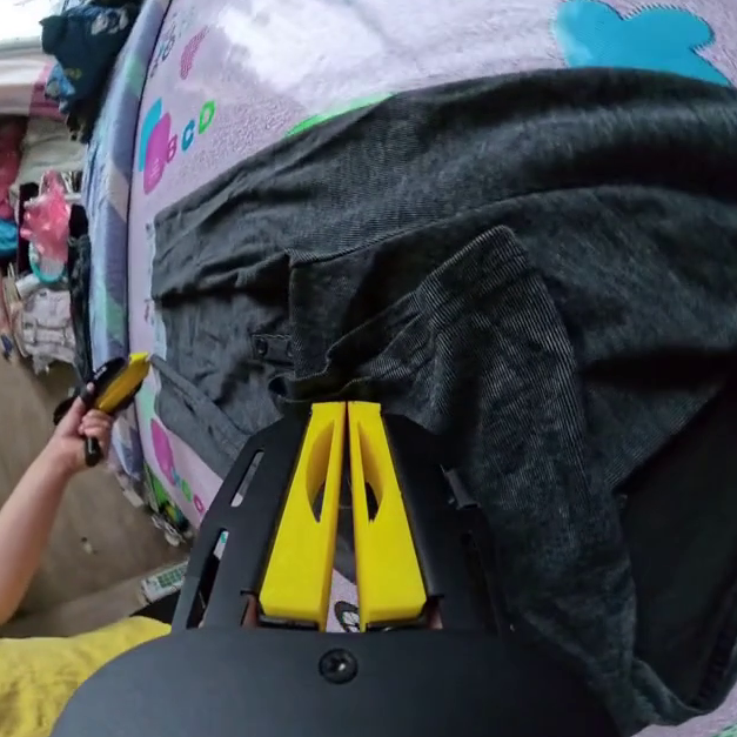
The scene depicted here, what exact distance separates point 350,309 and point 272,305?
85mm

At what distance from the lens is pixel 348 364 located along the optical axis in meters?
0.166

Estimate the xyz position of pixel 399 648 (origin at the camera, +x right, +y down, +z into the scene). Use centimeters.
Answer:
(0.6, 4.5, 4.2)

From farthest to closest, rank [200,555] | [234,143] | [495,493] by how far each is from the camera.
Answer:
[234,143] → [495,493] → [200,555]

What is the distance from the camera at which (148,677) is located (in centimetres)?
3.0

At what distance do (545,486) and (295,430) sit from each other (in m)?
0.095

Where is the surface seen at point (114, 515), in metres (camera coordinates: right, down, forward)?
(-2.172, 1.212, 2.144)

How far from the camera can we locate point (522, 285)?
109 mm

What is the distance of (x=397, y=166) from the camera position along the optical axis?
0.151 m

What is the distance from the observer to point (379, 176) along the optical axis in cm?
15.8

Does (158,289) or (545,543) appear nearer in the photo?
(545,543)

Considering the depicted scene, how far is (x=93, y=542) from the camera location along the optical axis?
6.549 ft

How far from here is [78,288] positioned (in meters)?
0.732

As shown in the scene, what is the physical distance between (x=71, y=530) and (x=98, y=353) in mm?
2524

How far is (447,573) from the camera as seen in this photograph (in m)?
0.061

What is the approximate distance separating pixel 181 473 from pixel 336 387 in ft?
1.410

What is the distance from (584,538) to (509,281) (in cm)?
9.9

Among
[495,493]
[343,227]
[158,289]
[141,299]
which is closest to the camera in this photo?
[495,493]

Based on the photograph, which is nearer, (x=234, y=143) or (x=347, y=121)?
(x=347, y=121)

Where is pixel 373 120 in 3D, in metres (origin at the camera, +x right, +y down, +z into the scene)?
(0.005, -0.133, 0.153)

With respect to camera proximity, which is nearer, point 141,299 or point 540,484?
point 540,484

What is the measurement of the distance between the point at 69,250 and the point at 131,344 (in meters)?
0.516

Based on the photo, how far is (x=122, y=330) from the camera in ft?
1.860
